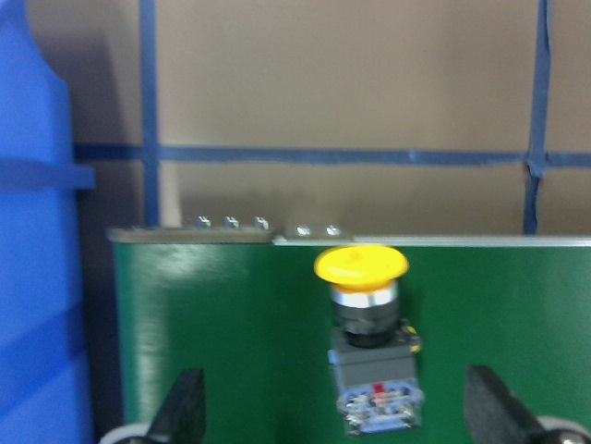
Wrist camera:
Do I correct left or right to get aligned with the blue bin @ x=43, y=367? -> Left
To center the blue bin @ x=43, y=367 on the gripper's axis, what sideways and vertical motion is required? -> 6 in to the left, 1 in down
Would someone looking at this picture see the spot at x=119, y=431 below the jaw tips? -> Yes
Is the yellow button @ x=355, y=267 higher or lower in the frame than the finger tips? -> Higher
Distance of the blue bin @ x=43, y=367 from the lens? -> ~9 in
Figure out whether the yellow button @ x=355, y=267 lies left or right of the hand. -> Right
